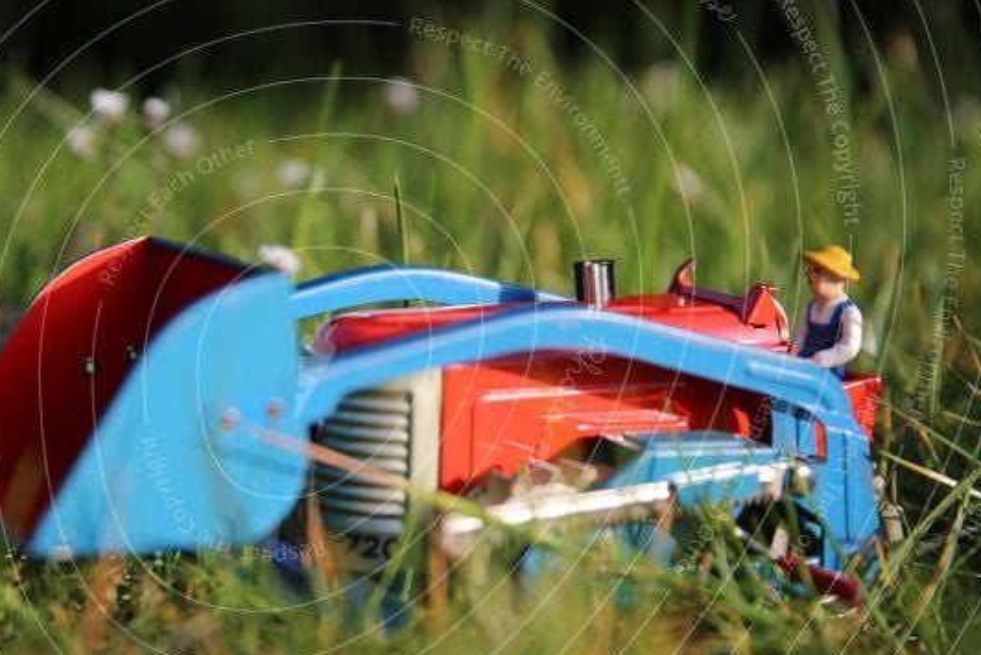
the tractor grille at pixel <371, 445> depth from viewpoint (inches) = 21.3
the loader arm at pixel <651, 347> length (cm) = 11.1
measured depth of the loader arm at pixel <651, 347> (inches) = 21.3
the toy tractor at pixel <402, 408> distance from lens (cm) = 53.8
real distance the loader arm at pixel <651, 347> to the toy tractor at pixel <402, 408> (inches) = 2.0
